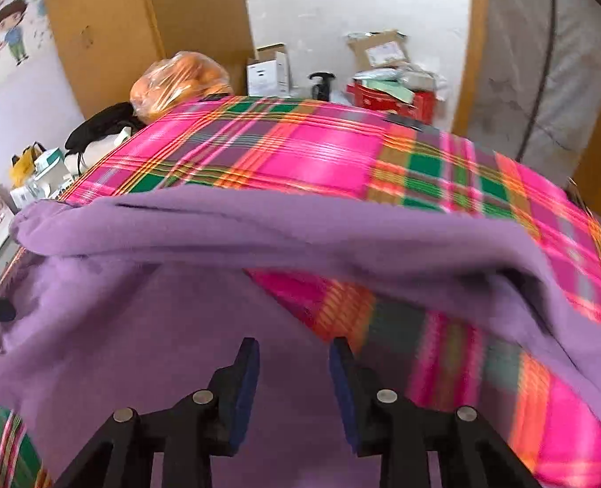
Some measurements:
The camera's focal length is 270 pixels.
whether the spot at pixel [309, 147] is farther from the viewer than the spot at pixel [518, 313]
(yes/no)
Answer:
Yes
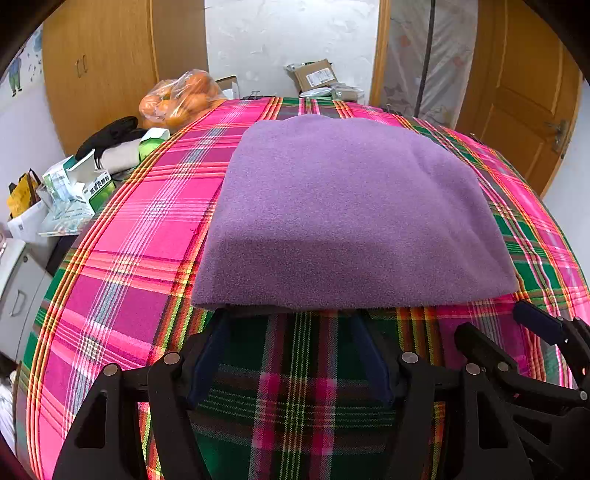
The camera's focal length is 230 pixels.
whether the spot at pixel [273, 74] is farther from the viewer than the spot at pixel [243, 412]
(yes/no)
Answer:
Yes
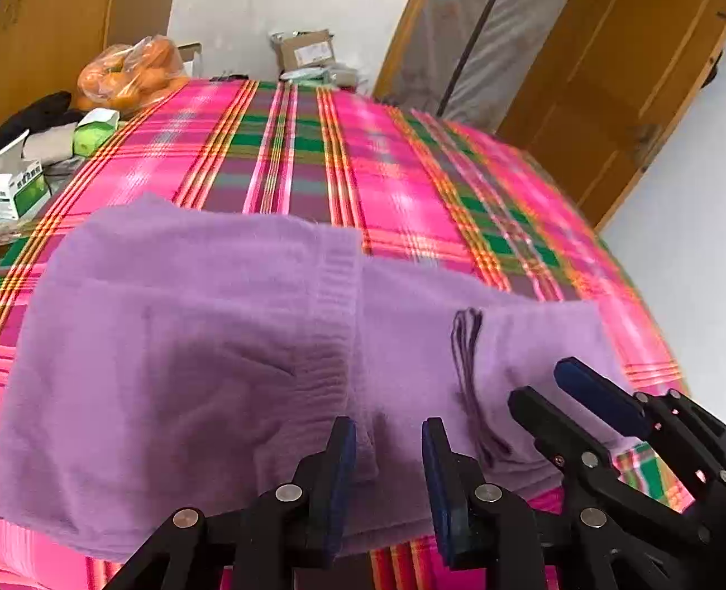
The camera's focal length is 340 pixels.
whether the spot at pixel [644, 197] is farther from the viewer than the spot at pixel [325, 279]
(yes/no)
Answer:
Yes
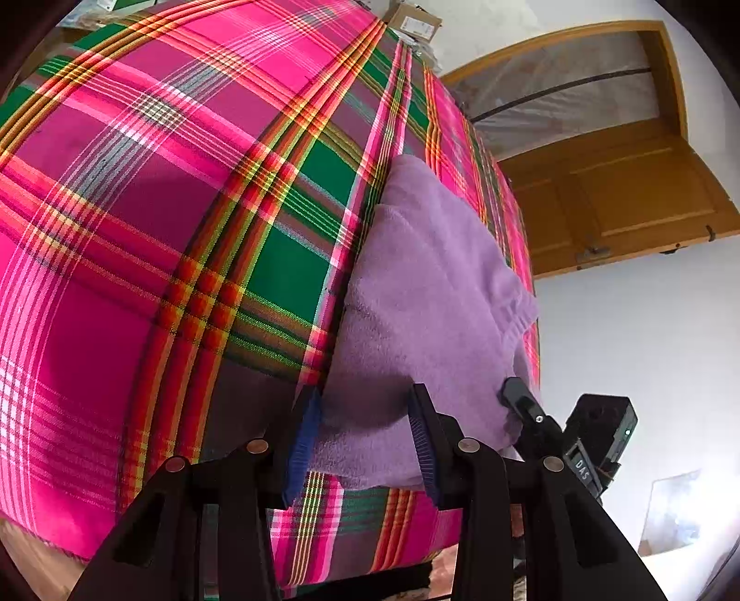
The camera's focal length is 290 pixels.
whether the spot at pixel [259, 343] is farther from the viewer than the spot at pixel [151, 295]
(yes/no)
Answer:
Yes
